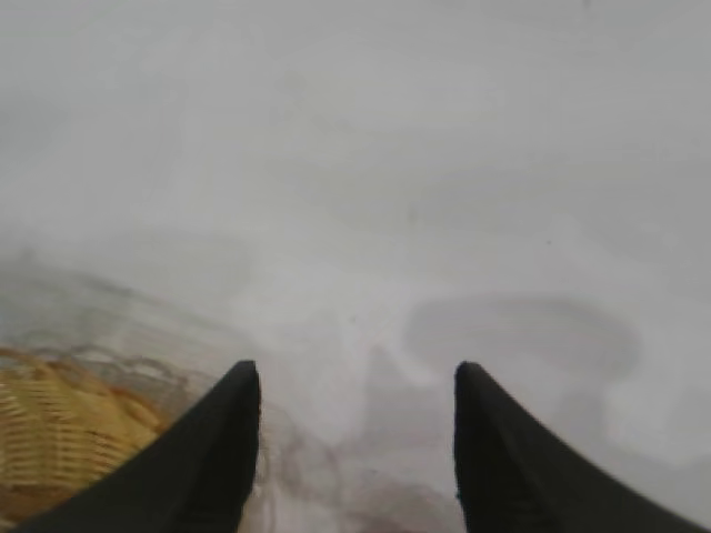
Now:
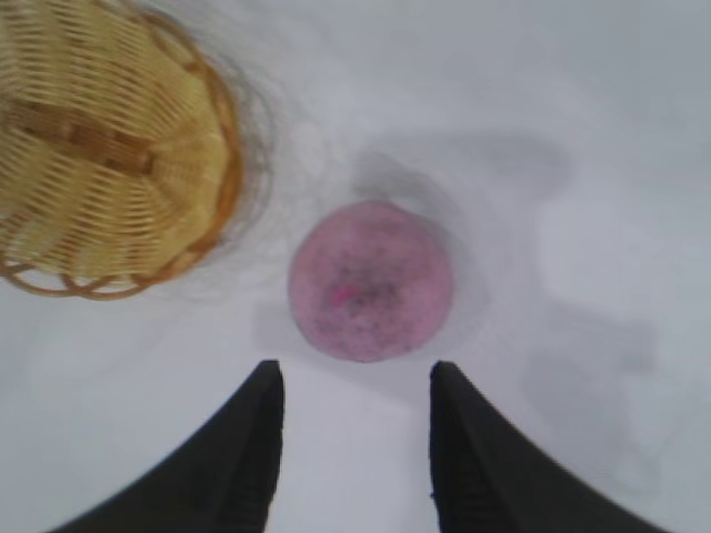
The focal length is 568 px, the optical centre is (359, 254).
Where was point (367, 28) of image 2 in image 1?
[334, 338]
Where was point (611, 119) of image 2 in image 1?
[598, 383]
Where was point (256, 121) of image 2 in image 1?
hidden
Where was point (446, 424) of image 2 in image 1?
on the gripper
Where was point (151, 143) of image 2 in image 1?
hidden
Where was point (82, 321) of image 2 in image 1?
out of view
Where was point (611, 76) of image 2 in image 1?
[582, 339]
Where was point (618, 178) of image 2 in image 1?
[628, 445]
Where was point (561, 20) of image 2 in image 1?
[515, 296]
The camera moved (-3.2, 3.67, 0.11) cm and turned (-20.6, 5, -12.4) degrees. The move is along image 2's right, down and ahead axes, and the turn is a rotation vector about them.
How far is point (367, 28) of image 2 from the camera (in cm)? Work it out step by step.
In image 1: (334, 338)
Lens distortion: small
With the camera's turn undone = (334, 338) rotated by (20.6, -5, 12.4) degrees = (288, 120)
Disparity in y = 120 - 28 = 92 px
Pixels from centre = 120 - 254 = -134 px
Depth = (focal length × move down - pixels from centre × move ahead) / disparity = (568 × 3.67 - (-134) × 0.11) / 92 = (2084.56 - (-14.74)) / 92 = 2099.3 / 92 = 22.8 cm
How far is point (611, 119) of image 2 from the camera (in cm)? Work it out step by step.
In image 1: (598, 383)
Lens distortion: small
With the camera's turn undone = (598, 383) rotated by (20.6, -5, 12.4) degrees = (526, 217)
Disparity in y = 217 - 119 = 98 px
Pixels from centre = 217 - 254 = -37 px
Depth = (focal length × move down - pixels from centre × move ahead) / disparity = (568 × 3.67 - (-37) × 0.11) / 98 = (2084.56 - (-4.07)) / 98 = 2088.63 / 98 = 21.3 cm
